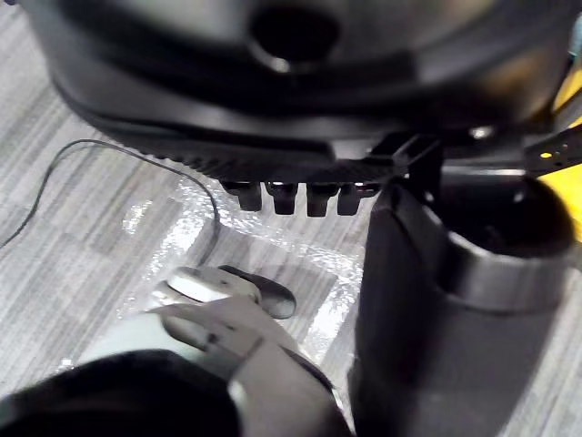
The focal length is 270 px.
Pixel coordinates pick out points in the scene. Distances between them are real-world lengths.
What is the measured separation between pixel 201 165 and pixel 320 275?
534 mm

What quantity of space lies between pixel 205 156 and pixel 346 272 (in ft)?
1.809

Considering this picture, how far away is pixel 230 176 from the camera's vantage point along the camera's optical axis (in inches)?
3.14

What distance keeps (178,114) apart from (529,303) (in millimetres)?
67

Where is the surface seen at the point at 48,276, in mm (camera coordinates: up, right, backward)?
(-88, -545, -576)

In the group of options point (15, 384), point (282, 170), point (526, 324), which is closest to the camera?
point (526, 324)

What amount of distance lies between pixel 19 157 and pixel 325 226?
0.710 metres

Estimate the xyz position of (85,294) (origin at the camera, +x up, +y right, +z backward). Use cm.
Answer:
(-12.6, -46.2, -57.3)

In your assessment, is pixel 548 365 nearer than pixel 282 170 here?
No

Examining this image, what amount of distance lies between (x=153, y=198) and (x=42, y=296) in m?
0.306

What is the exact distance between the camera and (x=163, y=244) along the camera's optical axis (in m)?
0.589

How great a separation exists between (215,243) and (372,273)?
1.858 feet

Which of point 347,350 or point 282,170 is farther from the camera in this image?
point 347,350

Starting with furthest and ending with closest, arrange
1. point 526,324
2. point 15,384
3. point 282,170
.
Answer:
1. point 15,384
2. point 282,170
3. point 526,324

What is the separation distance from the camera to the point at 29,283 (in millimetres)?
574

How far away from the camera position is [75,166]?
60.8cm

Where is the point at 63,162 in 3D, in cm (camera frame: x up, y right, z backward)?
(16.3, -54.2, -60.8)

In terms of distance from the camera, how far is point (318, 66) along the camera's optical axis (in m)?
0.042

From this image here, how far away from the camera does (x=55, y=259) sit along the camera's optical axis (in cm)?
58.1

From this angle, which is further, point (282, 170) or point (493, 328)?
point (282, 170)

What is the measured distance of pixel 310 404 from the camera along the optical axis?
118mm

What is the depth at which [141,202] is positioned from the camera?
60.1 centimetres

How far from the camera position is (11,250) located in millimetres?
581
